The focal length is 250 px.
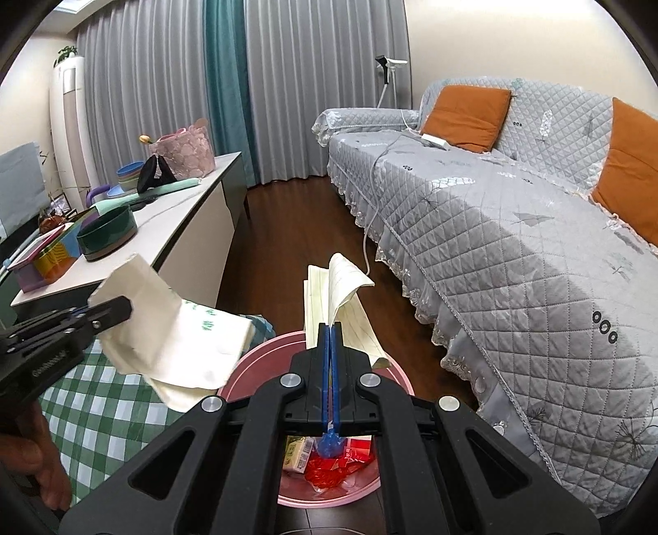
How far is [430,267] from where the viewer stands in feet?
1.812

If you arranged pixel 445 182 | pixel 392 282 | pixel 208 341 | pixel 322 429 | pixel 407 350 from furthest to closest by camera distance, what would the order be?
pixel 392 282 → pixel 407 350 → pixel 445 182 → pixel 208 341 → pixel 322 429

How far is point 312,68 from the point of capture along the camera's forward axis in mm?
1542

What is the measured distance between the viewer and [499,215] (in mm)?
345

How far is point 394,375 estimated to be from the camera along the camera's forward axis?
11.88 inches

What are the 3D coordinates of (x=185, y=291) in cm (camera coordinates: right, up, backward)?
(-26.2, -3.9, -40.9)

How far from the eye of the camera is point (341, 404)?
71 millimetres

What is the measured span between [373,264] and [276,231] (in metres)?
0.571

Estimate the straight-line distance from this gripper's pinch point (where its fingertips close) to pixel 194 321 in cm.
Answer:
13.7

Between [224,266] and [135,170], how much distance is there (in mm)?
508

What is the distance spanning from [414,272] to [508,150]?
795 millimetres

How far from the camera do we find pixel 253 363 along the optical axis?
33.4cm

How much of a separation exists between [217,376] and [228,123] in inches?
79.24

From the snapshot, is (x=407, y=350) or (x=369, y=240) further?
(x=369, y=240)

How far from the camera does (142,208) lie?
0.554m

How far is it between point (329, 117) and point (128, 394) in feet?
5.320

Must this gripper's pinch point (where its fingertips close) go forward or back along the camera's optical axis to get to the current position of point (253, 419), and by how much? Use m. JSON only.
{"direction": "back", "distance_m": 0.070}

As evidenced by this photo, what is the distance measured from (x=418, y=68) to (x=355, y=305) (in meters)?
2.283

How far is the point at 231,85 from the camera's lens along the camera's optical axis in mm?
1444

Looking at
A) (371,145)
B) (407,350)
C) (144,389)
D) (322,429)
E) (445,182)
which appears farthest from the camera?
(371,145)

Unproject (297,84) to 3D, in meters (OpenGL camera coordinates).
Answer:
(-0.245, 1.469, -1.605)

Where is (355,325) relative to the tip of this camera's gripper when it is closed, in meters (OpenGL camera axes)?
(0.014, 0.005, -0.012)

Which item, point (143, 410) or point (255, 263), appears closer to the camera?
point (143, 410)

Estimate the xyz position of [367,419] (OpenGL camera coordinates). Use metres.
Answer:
(0.012, -0.044, -0.065)

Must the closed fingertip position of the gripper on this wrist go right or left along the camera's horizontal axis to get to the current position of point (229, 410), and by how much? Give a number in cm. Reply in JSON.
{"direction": "left", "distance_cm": 3.3}

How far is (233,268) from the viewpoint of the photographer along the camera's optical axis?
1.029 metres

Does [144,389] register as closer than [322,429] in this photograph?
No
